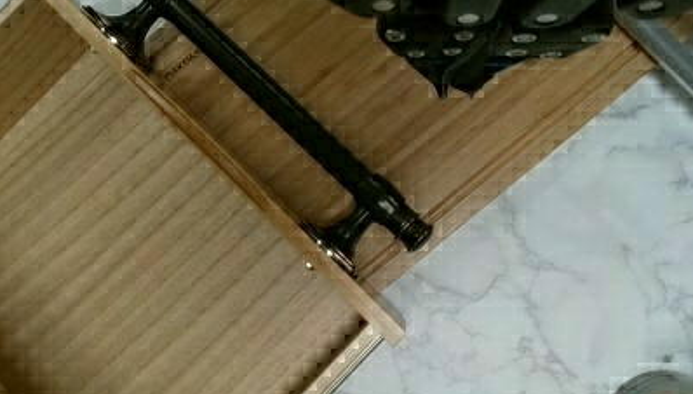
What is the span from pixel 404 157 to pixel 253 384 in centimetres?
21.8

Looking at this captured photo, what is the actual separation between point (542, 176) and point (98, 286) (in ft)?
1.243

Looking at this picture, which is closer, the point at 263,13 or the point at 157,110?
the point at 157,110

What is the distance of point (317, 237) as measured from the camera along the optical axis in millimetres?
354

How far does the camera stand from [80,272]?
45.4 centimetres

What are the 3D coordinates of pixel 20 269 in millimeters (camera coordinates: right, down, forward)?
(-279, 62, 461)

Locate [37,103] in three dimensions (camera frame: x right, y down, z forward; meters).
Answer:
(-0.271, -0.082, 0.472)

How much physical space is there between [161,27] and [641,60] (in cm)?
40.2

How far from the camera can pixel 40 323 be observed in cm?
45.4

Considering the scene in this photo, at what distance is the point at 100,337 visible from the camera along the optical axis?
44.7 cm

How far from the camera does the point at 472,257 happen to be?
17.38 inches

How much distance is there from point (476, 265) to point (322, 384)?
16.9 cm

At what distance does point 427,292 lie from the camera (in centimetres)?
44.3

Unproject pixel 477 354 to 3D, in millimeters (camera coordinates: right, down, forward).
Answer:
(105, 126, 432)

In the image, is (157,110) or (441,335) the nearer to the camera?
(157,110)

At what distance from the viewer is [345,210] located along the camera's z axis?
0.442 meters

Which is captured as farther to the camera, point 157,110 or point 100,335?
point 100,335

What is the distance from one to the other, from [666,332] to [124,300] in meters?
0.432

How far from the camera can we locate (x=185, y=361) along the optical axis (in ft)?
1.435

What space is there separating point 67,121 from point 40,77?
1.60 inches

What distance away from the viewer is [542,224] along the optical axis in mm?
437
